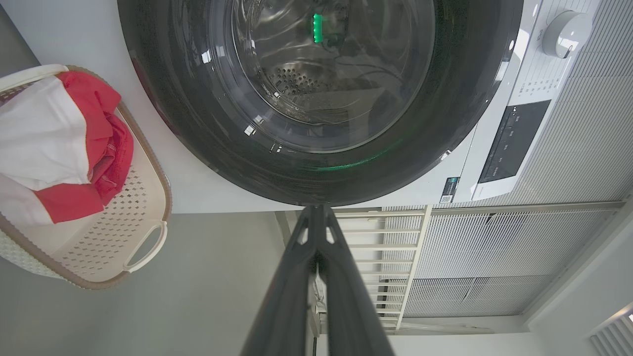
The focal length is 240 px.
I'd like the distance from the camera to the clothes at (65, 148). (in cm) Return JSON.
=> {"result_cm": 29.7}
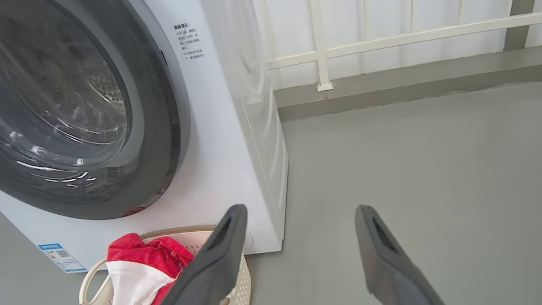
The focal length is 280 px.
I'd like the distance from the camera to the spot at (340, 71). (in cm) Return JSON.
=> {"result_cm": 143.1}
